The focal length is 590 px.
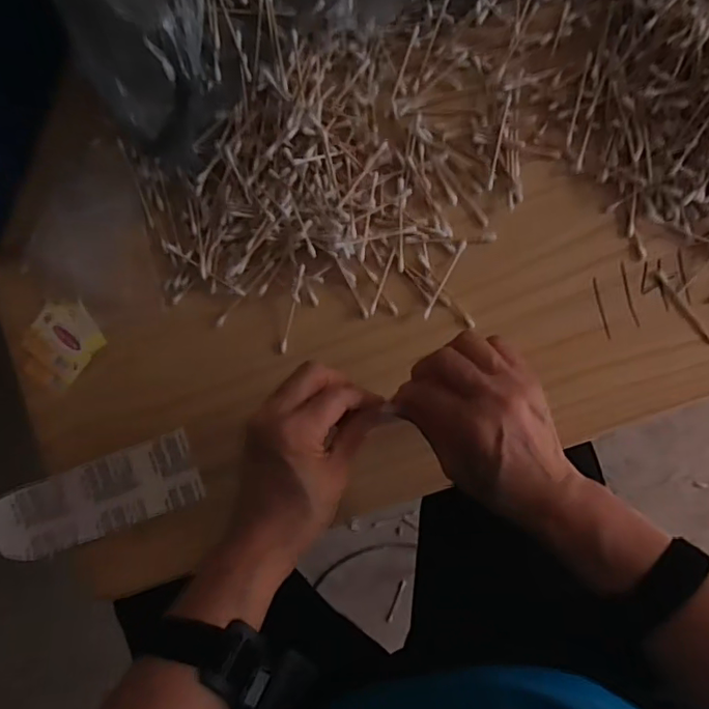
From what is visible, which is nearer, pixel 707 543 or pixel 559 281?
pixel 559 281

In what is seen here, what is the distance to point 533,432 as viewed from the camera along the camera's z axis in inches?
13.10

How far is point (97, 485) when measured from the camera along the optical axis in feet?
1.527

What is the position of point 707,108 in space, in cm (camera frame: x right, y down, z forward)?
(25.0, -17.1, 44.6)

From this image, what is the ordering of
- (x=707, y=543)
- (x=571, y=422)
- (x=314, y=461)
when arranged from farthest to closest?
(x=707, y=543), (x=571, y=422), (x=314, y=461)

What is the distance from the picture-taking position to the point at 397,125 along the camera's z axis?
488 mm

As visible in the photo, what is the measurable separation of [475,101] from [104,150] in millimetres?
296

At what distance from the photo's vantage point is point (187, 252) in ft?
1.558

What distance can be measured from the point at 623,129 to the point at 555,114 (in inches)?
2.03

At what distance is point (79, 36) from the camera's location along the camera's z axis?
422 mm

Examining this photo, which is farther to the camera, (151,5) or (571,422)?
(571,422)

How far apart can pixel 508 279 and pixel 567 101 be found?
0.466 feet

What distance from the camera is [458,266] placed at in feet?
1.553

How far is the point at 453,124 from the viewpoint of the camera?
0.484m

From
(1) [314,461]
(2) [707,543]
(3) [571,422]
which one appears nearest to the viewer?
(1) [314,461]

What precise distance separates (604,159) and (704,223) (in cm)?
9.1

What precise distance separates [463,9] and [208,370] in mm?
343

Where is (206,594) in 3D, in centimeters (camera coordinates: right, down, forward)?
(-8.4, 13.7, 31.8)

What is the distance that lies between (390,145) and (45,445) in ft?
1.195

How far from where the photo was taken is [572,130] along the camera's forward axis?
18.86 inches

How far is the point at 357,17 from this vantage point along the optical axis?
0.460 m

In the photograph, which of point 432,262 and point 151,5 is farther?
point 432,262

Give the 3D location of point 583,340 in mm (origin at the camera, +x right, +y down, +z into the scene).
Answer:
(176, -8, 463)
